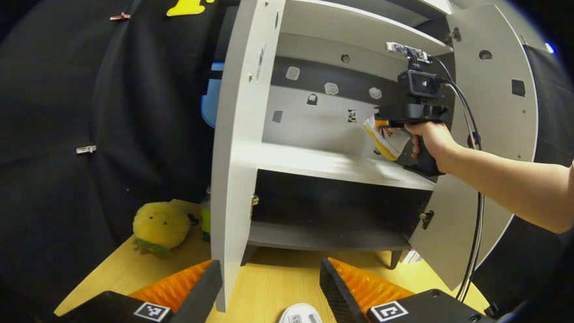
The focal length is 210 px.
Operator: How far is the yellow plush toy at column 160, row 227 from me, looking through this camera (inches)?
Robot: 17.3 inches.
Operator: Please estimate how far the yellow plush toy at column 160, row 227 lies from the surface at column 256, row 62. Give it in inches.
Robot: 19.4 inches.
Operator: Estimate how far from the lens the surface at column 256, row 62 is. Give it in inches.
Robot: 7.4 inches.
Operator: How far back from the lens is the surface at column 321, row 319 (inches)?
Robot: 13.2 inches.
